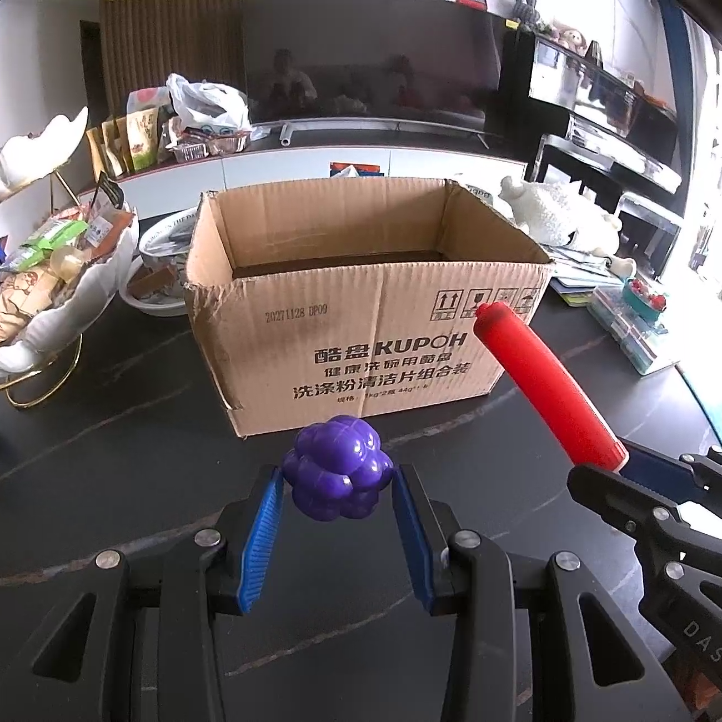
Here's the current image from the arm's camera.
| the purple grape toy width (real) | 32 millimeters |
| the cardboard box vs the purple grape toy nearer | the purple grape toy |
